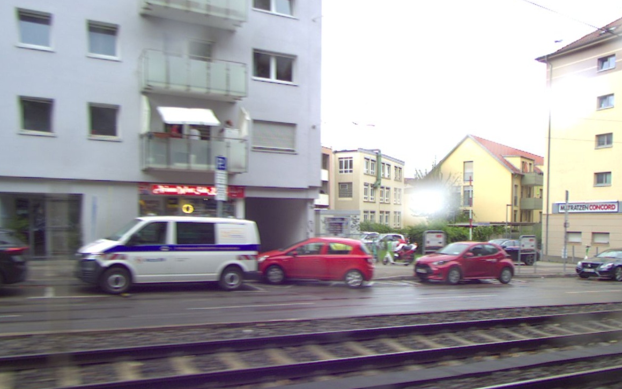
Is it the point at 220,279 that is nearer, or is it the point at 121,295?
the point at 121,295

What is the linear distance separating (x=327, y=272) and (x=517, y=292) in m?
5.66

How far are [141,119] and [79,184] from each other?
10.2 ft

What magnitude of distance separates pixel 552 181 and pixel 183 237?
37.0 metres

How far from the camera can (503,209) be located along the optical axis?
58.4 metres

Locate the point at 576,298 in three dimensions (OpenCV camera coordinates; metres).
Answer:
(7.30, 2.72, 14.11)

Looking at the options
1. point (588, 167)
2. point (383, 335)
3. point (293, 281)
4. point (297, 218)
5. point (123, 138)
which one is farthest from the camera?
point (588, 167)

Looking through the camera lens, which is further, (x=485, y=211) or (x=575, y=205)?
(x=485, y=211)

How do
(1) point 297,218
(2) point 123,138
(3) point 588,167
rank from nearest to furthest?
1. (2) point 123,138
2. (1) point 297,218
3. (3) point 588,167

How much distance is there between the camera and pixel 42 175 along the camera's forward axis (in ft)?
59.9

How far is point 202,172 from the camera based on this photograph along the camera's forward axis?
20.8m

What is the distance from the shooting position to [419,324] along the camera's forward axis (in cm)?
870

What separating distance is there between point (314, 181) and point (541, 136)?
2873cm

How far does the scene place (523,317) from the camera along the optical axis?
9819mm

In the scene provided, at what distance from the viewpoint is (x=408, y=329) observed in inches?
334

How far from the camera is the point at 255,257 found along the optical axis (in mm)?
14830

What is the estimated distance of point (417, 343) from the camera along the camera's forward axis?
811cm

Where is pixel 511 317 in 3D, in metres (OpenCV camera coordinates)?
(3.80, 2.24, 9.71)

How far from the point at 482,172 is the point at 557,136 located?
1754cm

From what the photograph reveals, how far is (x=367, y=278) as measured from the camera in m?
16.3

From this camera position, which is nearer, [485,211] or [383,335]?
[383,335]

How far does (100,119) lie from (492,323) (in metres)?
15.6

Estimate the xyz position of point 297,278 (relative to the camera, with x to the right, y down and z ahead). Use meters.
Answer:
(-0.45, 2.72, 17.58)
